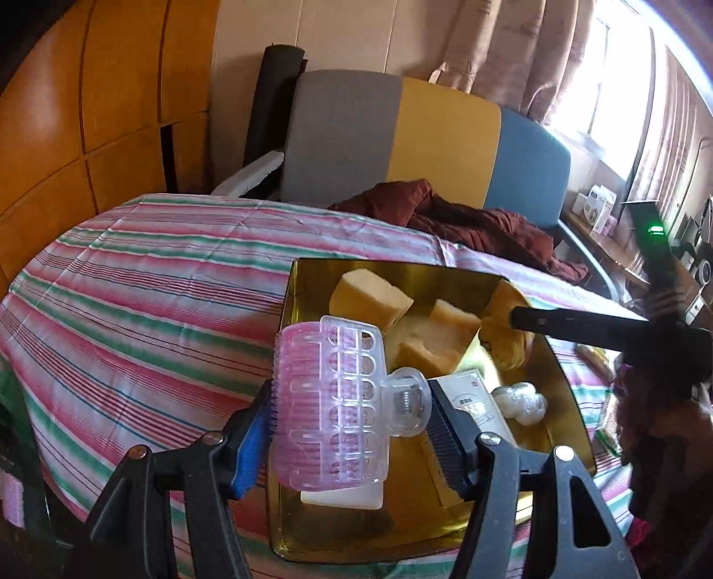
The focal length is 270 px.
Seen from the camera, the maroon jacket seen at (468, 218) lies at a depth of 58 centimeters.
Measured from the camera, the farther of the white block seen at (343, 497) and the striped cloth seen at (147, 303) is the striped cloth.
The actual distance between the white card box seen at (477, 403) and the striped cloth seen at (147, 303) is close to 38 centimeters.
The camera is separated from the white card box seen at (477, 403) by 18 centimeters.
